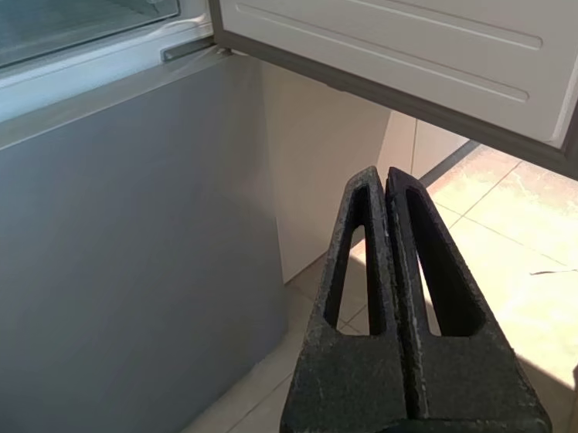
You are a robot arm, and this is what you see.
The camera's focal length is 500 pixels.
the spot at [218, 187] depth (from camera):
88.4 centimetres.
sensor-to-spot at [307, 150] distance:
111.9 centimetres.
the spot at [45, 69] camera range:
67.5 centimetres.
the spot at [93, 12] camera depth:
70.1 centimetres.
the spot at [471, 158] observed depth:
180.1 centimetres.
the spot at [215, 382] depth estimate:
114.5 centimetres.
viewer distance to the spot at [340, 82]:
62.3 centimetres.
